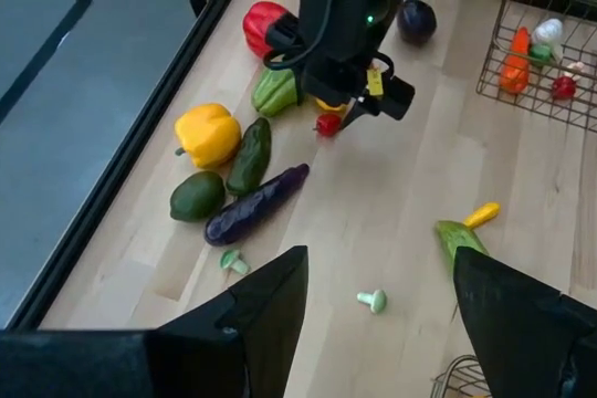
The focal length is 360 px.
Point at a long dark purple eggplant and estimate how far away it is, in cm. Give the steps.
Pixel: (242, 216)
Opposite edges: (205, 239), (306, 179)
Span in the image = √((306 − 205)² + (239 − 179)²) = 117 px
True span ≈ 15.5 cm
Depth = focal length × true span ÷ span in the image = 360 × 15.5 ÷ 117 = 47.7 cm
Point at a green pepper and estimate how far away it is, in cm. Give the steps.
Pixel: (251, 159)
Opposite edges: (238, 152), (268, 164)
Span in the image = √((268 − 238)² + (164 − 152)²) = 32 px
True span ≈ 4.2 cm
Depth = focal length × true span ÷ span in the image = 360 × 4.2 ÷ 32 = 47.2 cm
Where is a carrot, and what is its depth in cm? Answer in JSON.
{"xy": [514, 71], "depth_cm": 54.8}
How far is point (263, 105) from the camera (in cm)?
51.2
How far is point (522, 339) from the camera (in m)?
0.069
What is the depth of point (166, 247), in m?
0.467
